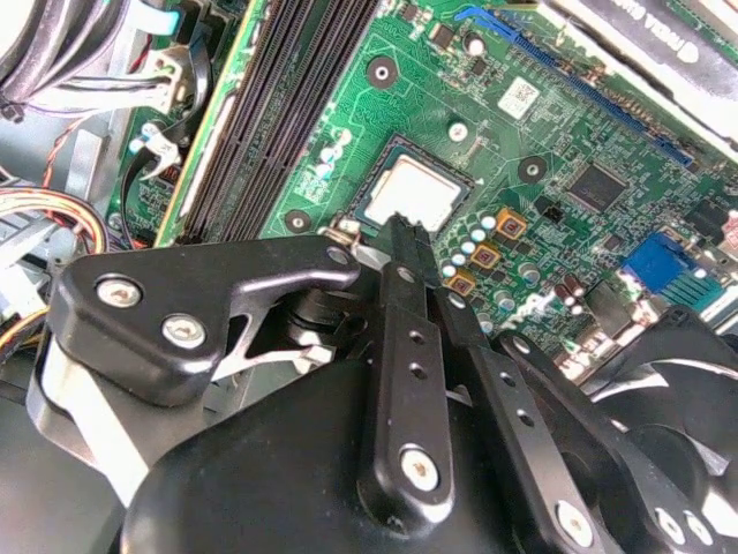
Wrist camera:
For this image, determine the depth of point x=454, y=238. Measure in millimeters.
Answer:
214 mm from the camera.
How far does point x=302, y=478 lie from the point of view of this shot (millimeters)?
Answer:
Around 61 mm.
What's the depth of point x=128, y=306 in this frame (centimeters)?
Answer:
7.0 cm, roughly.
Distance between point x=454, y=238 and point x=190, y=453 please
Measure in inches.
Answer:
Roughly 6.8 in in a straight line.
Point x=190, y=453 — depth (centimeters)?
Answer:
Roughly 5.8 cm from the viewpoint.
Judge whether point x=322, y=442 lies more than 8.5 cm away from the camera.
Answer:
no
